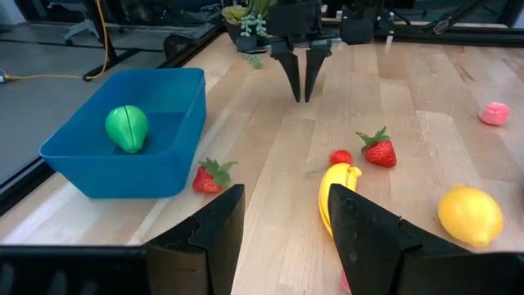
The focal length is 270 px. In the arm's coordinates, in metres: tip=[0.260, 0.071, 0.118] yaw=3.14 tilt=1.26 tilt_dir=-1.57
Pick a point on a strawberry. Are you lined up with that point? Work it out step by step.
Strawberry: pixel (377, 150)
Spot straight below the gripper: below the image
Gap right in the image ≈ 0.114 m
Gap up in the image ≈ 0.158 m
Image right, in the arm's axes = (cos(yaw), sin(yaw)) = (cos(3.14), sin(3.14)) = (-1.000, 0.002)
Image up, in the arm's axes = (-sin(yaw), cos(yaw)) = (-0.002, -1.000)
Move = gap right * image right + gap up * image up = 0.114 * (-1.000, 0.002) + 0.158 * (-0.002, -1.000) = (-0.114, -0.158) m
Goal = tip + move = (0.260, 0.071) + (-0.114, -0.158) = (0.146, -0.087) m
Distance to move = sqrt((-0.114)^2 + (-0.158)^2) = 0.195 m
Lined up (within 0.02 m)? 0.195 >= 0.02, so no
